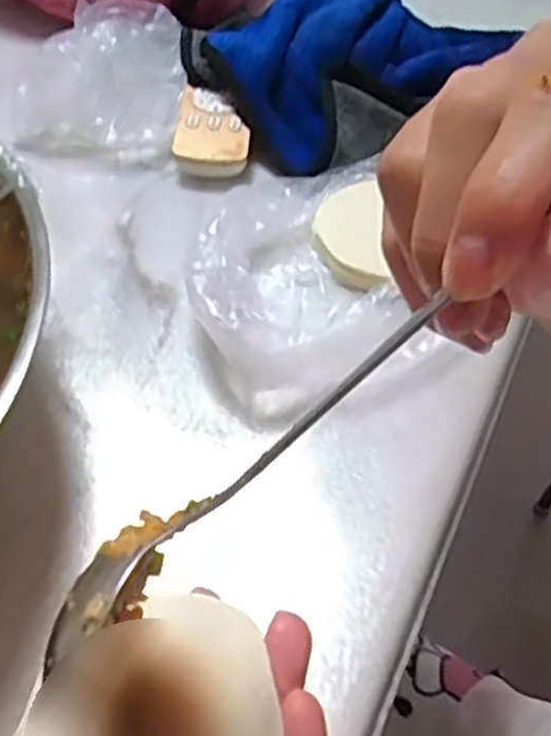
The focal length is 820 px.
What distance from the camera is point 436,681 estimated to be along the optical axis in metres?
0.600

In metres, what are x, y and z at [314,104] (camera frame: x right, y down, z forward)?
(0.024, -0.164, 0.501)

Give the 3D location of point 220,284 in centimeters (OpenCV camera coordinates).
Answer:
(-2.6, -4.0, 38.6)

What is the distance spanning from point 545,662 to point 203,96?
1.089 metres

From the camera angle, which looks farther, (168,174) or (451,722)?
(451,722)

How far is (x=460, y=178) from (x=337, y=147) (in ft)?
1.082

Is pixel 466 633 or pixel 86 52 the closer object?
pixel 86 52

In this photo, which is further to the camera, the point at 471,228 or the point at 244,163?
the point at 244,163

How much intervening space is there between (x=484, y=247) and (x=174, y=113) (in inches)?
15.01

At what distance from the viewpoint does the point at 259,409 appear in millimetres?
398

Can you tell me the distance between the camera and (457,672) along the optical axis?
618 mm

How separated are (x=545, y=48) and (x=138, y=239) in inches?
12.12

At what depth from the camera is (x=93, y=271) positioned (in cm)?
44.6

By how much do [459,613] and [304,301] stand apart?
1.008m

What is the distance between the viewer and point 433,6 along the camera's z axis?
732mm

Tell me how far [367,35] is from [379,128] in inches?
3.08

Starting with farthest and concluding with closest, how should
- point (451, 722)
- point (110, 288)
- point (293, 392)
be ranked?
point (451, 722) → point (110, 288) → point (293, 392)

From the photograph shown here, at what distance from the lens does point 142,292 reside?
0.441m

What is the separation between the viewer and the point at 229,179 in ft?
1.645

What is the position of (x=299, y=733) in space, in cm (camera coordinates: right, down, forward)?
(0.6, 9.1, 20.9)

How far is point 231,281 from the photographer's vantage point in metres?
0.393

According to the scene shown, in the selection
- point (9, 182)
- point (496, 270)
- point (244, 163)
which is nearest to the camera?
point (496, 270)

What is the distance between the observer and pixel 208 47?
20.58 inches
